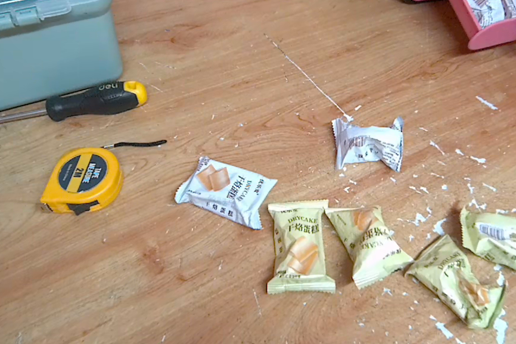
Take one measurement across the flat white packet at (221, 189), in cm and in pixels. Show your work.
Real size ≈ 7.3 cm
Edges: (188, 178), (262, 204)
Apparent size = √((262 − 188)² + (204 − 178)²) = 78 px
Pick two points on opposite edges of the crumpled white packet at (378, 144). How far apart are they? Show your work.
Real size ≈ 6.9 cm
Edges: (335, 144), (403, 144)
Apparent size = 403 − 335 = 68 px
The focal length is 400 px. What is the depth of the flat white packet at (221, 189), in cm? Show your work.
Distance = focal length × real size / apparent size = 400 × 7.3 / 78 = 37.4 cm
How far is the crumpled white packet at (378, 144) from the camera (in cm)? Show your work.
Distance = focal length × real size / apparent size = 400 × 6.9 / 68 = 40.6 cm
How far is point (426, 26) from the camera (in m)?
0.56
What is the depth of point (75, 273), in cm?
32.5
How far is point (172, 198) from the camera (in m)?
0.37
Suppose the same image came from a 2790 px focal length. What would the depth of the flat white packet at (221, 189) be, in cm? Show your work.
Distance = focal length × real size / apparent size = 2790 × 7.3 / 78 = 261.1 cm
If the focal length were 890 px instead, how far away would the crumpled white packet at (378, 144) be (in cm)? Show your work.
Distance = focal length × real size / apparent size = 890 × 6.9 / 68 = 90.3 cm
